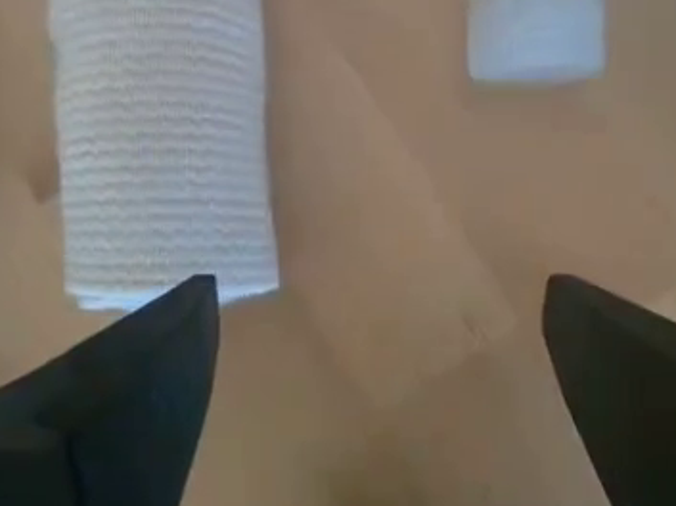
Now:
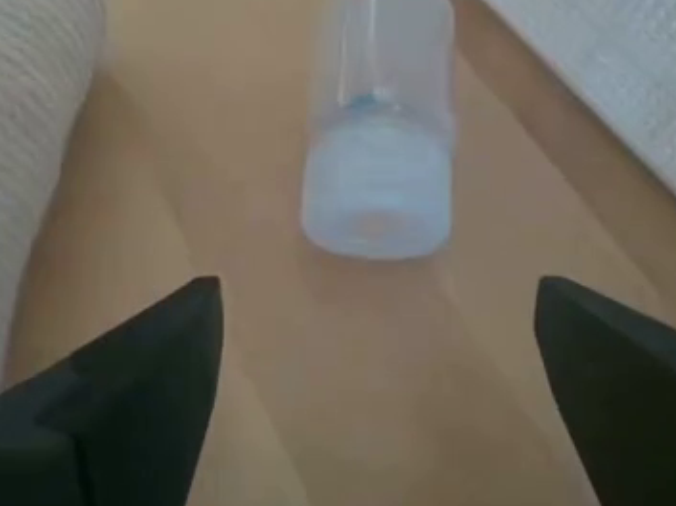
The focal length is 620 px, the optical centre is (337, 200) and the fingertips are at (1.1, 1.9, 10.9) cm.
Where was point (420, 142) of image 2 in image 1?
out of view
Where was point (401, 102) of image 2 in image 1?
out of view
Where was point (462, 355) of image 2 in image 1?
[617, 159]
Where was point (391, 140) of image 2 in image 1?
out of view
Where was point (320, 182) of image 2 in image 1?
[482, 38]
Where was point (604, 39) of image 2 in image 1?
out of view
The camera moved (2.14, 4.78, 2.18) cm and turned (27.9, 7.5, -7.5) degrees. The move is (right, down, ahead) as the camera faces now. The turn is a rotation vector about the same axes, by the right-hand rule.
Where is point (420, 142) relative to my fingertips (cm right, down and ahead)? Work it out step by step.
In image 1: out of view, so can't triangulate
Depth by eye ≈ 13.8 cm
Right of the camera = (x − centre x) × depth / focal length = (420 − 337) × 13.8 / 620 = 1.8 cm
Down from the camera = (y − centre y) × depth / focal length = (142 − 200) × 13.8 / 620 = -1.3 cm
Offset = (right, down, depth) − fingertips = (1.8, -1.3, 13.8) − (1.1, 1.9, 10.9) = (0.7, -3.2, 2.9) cm
Is that point where the fingertips would close? no
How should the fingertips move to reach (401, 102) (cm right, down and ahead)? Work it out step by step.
In image 1: out of view, so can't triangulate
Depth by eye ≈ 14.1 cm
Right of the camera = (x − centre x) × depth / focal length = (401 − 337) × 14.1 / 620 = 1.5 cm
Down from the camera = (y − centre y) × depth / focal length = (102 − 200) × 14.1 / 620 = -2.2 cm
Offset = (right, down, depth) − fingertips = (1.5, -2.2, 14.1) − (1.1, 1.9, 10.9) = (0.4, -4.1, 3.2) cm
Is that point where the fingertips would close? no
